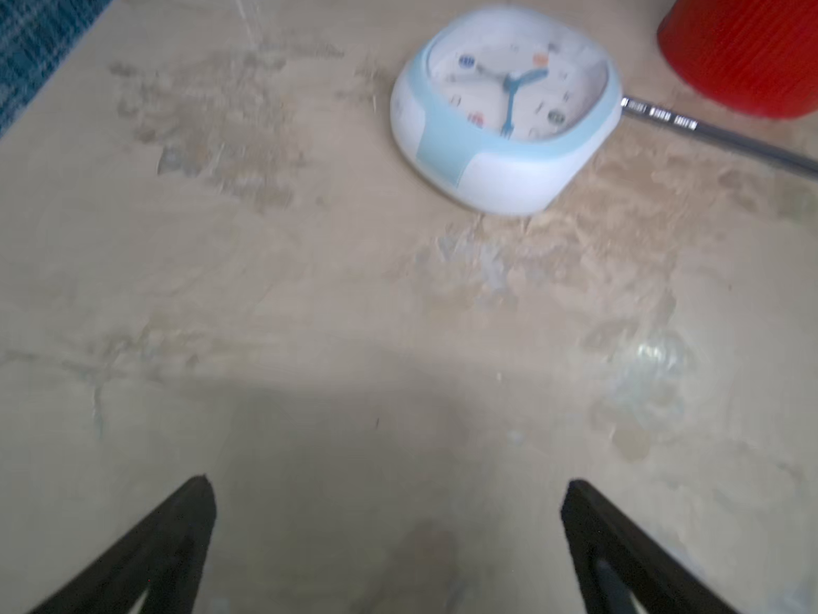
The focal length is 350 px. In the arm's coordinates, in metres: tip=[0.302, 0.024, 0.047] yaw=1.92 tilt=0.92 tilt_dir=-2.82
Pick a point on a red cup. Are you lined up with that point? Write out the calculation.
Red cup: pixel (784, 47)
Where the gripper would land if lowered vertically: (396, 495)
Gap right in the picture ~ 0.194 m
Gap up in the picture ~ 0.189 m
Picture right, in the arm's axes = (cos(yaw), sin(yaw)) = (cos(1.92), sin(1.92)) = (-0.342, 0.940)
Picture up, in the arm's axes = (-sin(yaw), cos(yaw)) = (-0.940, -0.342)
Move = gap right * picture right + gap up * picture up = 0.194 * (-0.342, 0.940) + 0.189 * (-0.940, -0.342) = (-0.244, 0.118) m
Goal = tip + move = (0.302, 0.024) + (-0.244, 0.118) = (0.058, 0.142) m
Distance to move = sqrt((-0.244)**2 + 0.118**2) = 0.271 m
Lined up (within 0.02 m)? 0.271 >= 0.02, so no
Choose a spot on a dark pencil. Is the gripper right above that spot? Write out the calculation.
Dark pencil: pixel (746, 143)
Where the gripper would land if lowered vertically: (396, 495)
Gap right in the picture ~ 0.194 m
Gap up in the picture ~ 0.162 m
Picture right, in the arm's axes = (cos(yaw), sin(yaw)) = (cos(1.92), sin(1.92)) = (-0.342, 0.940)
Picture up, in the arm's axes = (-sin(yaw), cos(yaw)) = (-0.940, -0.342)
Move = gap right * picture right + gap up * picture up = 0.194 * (-0.342, 0.940) + 0.162 * (-0.940, -0.342) = (-0.219, 0.127) m
Goal = tip + move = (0.302, 0.024) + (-0.219, 0.127) = (0.083, 0.151) m
Distance to move = sqrt((-0.219)**2 + 0.127**2) = 0.253 m
Lined up (within 0.02 m)? 0.253 >= 0.02, so no
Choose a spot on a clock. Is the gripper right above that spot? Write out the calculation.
Clock: pixel (505, 107)
Where the gripper would land if lowered vertically: (396, 495)
Gap right in the picture ~ 0.047 m
Gap up in the picture ~ 0.143 m
Picture right, in the arm's axes = (cos(yaw), sin(yaw)) = (cos(1.92), sin(1.92)) = (-0.342, 0.940)
Picture up, in the arm's axes = (-sin(yaw), cos(yaw)) = (-0.940, -0.342)
Move = gap right * picture right + gap up * picture up = 0.047 * (-0.342, 0.940) + 0.143 * (-0.940, -0.342) = (-0.150, -0.005) m
Goal = tip + move = (0.302, 0.024) + (-0.150, -0.005) = (0.152, 0.019) m
Distance to move = sqrt((-0.150)**2 + (-0.005)**2) = 0.150 m
Lined up (within 0.02 m)? 0.150 >= 0.02, so no
